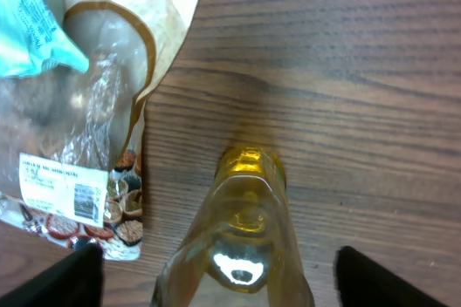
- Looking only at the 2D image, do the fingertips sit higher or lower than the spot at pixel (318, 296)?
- higher
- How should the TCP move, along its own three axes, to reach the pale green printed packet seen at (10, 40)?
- left 10.6 centimeters, up 6.6 centimeters, forward 7.6 centimeters
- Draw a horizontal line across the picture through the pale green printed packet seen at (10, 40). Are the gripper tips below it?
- yes
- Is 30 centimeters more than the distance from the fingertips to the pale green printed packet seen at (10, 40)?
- yes
